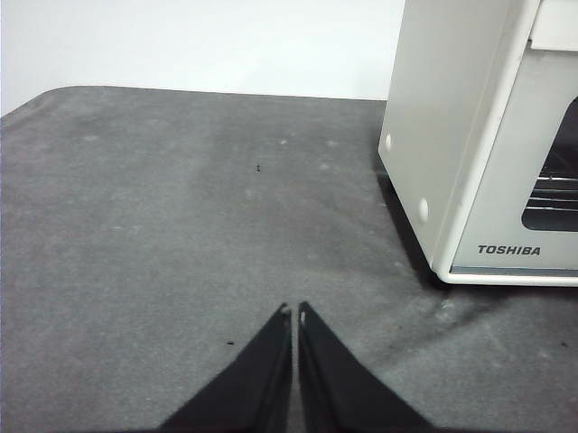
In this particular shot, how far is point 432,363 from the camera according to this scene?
25.3 cm

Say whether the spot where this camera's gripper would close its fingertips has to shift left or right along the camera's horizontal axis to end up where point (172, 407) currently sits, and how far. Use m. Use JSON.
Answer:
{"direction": "left", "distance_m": 0.068}

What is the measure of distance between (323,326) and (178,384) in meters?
0.168

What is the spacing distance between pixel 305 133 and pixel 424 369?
379mm

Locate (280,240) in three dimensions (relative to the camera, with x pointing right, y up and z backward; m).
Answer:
(-0.013, -0.020, -0.353)

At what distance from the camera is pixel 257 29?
64.0 cm

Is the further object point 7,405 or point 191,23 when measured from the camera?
point 191,23

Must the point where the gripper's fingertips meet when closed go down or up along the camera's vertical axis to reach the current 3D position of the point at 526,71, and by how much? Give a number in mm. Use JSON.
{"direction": "up", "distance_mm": 104}

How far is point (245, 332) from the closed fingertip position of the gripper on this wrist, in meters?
0.156

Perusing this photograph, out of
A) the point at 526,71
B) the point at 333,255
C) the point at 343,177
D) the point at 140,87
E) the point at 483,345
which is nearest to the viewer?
the point at 526,71

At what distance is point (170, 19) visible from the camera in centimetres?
62.9

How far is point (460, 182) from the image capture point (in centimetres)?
25.3

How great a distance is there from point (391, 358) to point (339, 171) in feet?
0.840

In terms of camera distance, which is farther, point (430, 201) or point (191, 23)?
point (191, 23)

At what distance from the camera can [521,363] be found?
25.5 cm

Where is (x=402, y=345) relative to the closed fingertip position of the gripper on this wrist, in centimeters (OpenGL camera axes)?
(6.7, -5.3, -14.1)

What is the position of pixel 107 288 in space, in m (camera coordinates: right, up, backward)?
(-0.135, -0.051, -0.297)

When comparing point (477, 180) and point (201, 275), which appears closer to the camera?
point (477, 180)

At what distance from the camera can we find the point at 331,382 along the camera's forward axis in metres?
0.077

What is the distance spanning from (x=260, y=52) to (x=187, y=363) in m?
0.543

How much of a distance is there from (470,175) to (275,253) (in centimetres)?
16.3

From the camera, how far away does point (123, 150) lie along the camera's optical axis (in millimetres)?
492

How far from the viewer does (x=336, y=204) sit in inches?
16.08

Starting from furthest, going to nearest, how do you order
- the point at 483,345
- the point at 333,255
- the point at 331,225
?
the point at 331,225 → the point at 333,255 → the point at 483,345

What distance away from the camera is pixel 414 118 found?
0.333 meters

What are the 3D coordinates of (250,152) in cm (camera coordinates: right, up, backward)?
(-5.6, 7.9, -50.3)

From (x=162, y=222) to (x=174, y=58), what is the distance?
0.398 meters
